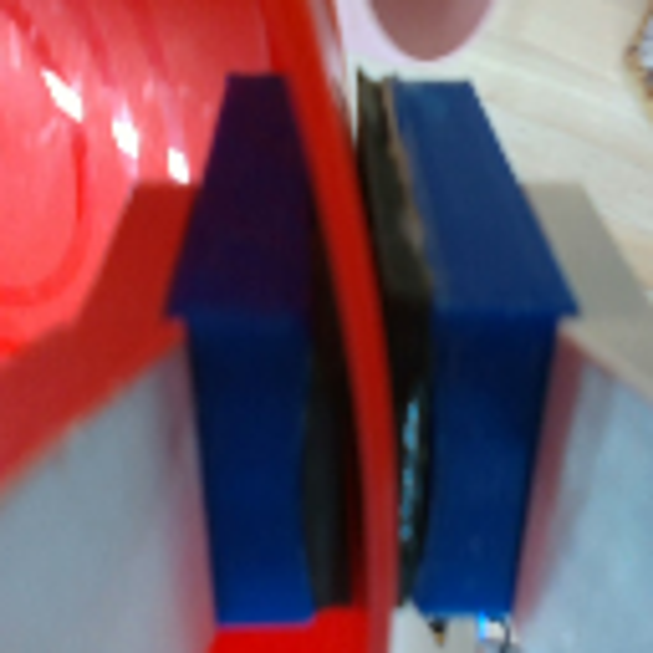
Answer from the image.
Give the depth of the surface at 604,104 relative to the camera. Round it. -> Approx. 44 centimetres.
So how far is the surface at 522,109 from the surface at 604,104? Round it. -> Approx. 6 centimetres.
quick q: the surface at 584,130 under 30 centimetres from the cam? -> No.
